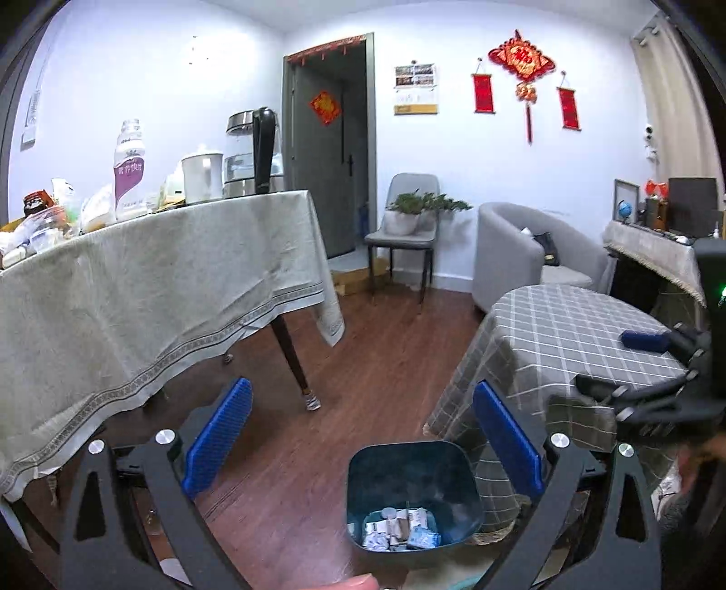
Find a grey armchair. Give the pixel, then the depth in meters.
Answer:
(522, 244), 1.040 meters

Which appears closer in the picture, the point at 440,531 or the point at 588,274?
the point at 440,531

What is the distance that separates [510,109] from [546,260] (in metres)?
1.056

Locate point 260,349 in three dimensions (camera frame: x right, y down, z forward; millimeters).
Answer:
(-499, 246, 1315)

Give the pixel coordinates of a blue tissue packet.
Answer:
(425, 537)

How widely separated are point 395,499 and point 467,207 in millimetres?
1629

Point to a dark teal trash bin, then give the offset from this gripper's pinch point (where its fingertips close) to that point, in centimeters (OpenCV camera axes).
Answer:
[410, 476], offset (11.1, 36.1, 39.9)

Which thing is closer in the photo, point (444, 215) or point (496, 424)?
point (496, 424)

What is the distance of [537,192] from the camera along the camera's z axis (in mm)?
1503

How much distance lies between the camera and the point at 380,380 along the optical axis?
1104 mm

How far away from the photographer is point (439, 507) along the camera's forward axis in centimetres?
52.5

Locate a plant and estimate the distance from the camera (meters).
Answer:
(408, 227), 1.653 meters

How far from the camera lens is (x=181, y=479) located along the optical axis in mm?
54

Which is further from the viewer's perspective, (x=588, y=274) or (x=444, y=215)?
(x=444, y=215)

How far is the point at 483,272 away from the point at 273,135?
125.3 centimetres

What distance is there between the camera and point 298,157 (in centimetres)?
230.0

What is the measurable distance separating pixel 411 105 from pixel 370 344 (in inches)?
65.43

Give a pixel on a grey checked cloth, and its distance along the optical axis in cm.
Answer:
(567, 336), 36.7 cm

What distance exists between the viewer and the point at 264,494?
609 mm

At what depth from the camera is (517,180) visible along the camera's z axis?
153.4cm

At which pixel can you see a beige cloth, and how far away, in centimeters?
(136, 296), 33.4 centimeters

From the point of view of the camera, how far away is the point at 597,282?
3.758 ft

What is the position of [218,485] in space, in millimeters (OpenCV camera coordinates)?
(-418, 546, 607)
